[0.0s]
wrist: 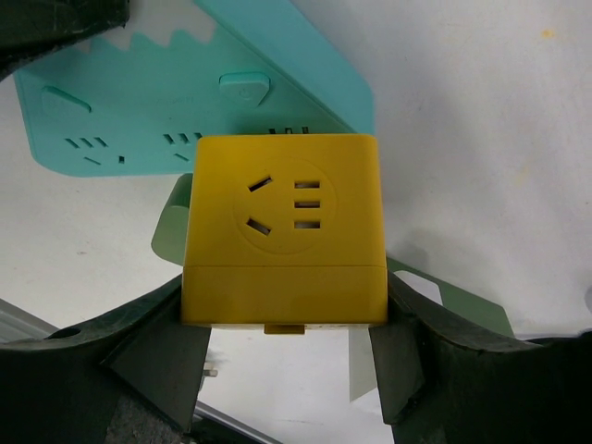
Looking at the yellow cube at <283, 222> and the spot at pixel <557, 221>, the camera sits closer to the yellow cube at <283, 222>.
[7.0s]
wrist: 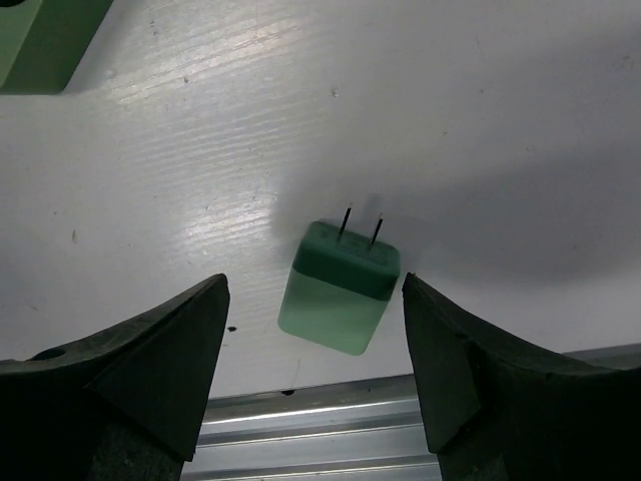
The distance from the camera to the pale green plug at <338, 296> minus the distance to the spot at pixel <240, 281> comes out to -48 mm.
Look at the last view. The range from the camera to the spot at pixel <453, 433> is 92 mm.
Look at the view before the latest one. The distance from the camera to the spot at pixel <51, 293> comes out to 285 mm.
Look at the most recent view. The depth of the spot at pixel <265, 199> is 172 mm.
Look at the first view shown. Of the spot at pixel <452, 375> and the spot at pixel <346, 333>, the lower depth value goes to the spot at pixel <452, 375>.
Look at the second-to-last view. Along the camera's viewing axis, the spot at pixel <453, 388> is 61 mm out.
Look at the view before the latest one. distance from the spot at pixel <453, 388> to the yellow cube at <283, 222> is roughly 60 mm
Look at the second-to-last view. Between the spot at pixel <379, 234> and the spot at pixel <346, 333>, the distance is 214 mm.
